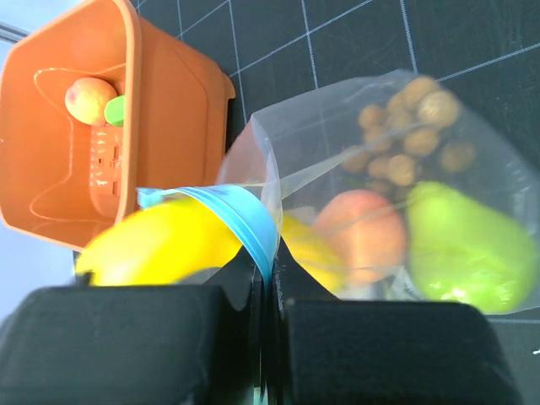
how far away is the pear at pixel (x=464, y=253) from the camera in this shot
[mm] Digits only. 289
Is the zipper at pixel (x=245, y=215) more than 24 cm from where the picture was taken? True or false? False.
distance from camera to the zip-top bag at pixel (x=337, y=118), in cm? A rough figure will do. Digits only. 36
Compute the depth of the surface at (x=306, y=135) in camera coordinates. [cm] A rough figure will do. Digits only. 36
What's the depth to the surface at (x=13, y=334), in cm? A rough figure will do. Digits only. 3
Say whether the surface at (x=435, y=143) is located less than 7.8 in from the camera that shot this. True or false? False.
